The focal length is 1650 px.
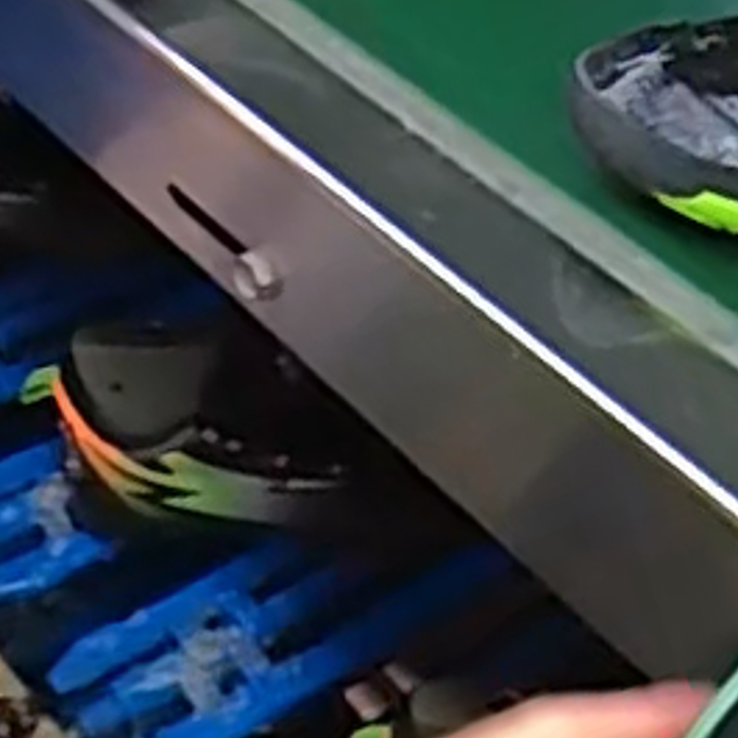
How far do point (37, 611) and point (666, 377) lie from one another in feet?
1.657

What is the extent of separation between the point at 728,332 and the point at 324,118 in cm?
15.3

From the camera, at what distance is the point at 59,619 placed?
34.78 inches

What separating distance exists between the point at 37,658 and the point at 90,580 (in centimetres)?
4.8

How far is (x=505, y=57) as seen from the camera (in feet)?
2.133

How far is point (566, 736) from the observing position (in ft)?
1.176

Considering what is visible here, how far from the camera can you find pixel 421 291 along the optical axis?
0.808m

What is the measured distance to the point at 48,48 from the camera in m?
0.805

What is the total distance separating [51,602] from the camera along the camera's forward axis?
890 mm

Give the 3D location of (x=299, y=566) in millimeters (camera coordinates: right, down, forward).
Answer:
(-36, 103, 881)

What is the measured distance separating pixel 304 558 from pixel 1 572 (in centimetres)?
16.0

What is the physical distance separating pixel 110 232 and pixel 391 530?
0.917 feet

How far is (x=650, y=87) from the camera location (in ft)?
1.573

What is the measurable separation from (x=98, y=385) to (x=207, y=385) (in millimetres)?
54

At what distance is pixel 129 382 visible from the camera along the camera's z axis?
0.844m

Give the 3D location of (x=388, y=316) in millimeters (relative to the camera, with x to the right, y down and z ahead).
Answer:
(10, -26, 818)

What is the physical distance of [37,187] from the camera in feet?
3.374

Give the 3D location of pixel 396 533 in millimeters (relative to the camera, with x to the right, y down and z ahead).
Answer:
(15, 85, 873)
